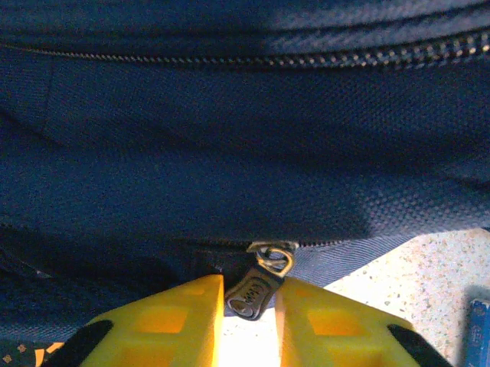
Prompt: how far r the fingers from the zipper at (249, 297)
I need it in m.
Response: 0.003 metres

